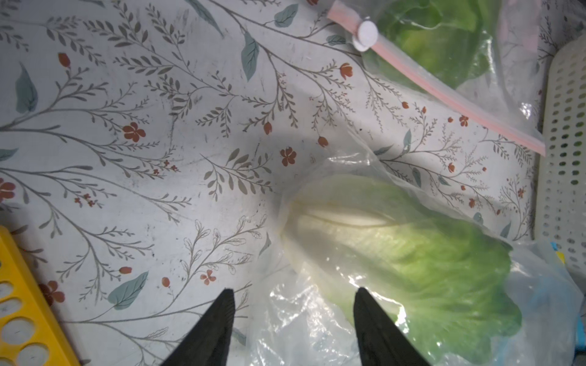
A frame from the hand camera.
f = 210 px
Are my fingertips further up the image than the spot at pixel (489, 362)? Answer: Yes
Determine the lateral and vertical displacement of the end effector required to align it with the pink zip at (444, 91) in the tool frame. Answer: 5.1 inches right, then 2.9 inches up
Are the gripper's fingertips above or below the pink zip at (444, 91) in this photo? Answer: Below
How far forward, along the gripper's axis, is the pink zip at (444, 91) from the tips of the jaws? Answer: Approximately 4.9 inches
